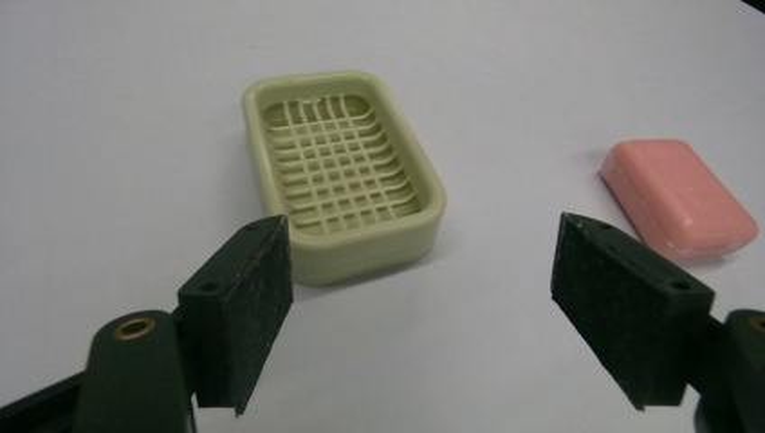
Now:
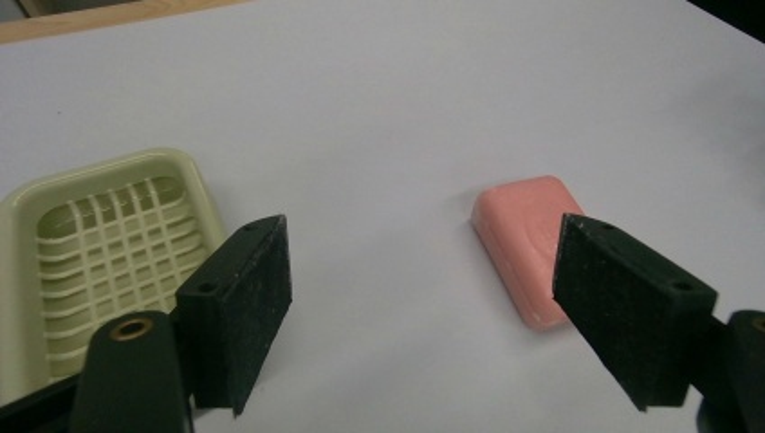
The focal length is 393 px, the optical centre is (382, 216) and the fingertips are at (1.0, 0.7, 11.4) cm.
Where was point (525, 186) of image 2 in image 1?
[657, 143]
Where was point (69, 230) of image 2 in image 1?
[284, 123]
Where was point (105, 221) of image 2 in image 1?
[309, 120]
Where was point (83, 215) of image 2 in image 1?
[292, 114]
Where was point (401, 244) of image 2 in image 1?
[541, 181]
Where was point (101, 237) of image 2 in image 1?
[308, 131]
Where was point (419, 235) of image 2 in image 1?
[556, 176]
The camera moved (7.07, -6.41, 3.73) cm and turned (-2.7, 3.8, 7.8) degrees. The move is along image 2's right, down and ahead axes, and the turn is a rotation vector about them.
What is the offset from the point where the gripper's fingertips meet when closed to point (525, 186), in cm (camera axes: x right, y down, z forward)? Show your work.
Same point in image 1: (657, 143)
Lens distortion: small
Corrected for the turn = (657, 143) rotated by (2.7, -3.8, -7.8) degrees = (610, 93)
Shift in y = 93 - 186 = -93 px
Pixels from centre = 93 - 216 = -123 px
Depth = (focal length * move down - pixels from centre * move ahead) / shift = (393 * (-6.41) - (-123) * 3.73) / (-93) = (-2519.13 - (-458.79)) / (-93) = -2060.34 / (-93) = 22.2 cm
Right of the camera = (x - centre x) * depth / focal length = (525 - 382) * 22.2 / 393 = 8.1 cm
Down from the camera = (y - centre y) * depth / focal length = (186 - 216) * 22.2 / 393 = -1.7 cm
From the fingertips = (right, down, depth) - fingertips = (8.1, -1.7, 22.2) - (1.0, 0.7, 11.4) = (7.1, -2.4, 10.8) cm
Between the fingers? no
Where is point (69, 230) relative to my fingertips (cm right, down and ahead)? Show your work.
Same point in image 1: (284, 123)
Lens distortion: small
Corrected for the turn = (284, 123) rotated by (2.7, -3.8, -7.8) degrees = (241, 118)
Shift in x = 241 - 69 = 172 px
Pixels from centre = 241 - 382 = -141 px
Depth = (focal length * move right - pixels from centre * move ahead) / shift = (393 * 7.07 - (-141) * 3.73) / 172 = (2778.51 - (-525.93)) / 172 = 3304.44 / 172 = 19.2 cm
Right of the camera ≈ -15.5 cm
Down from the camera ≈ 0.7 cm
From the fingertips = (right, down, depth) - fingertips = (-15.5, 0.7, 19.2) - (1.0, 0.7, 11.4) = (-16.5, 0.0, 7.8) cm
Between the fingers? no
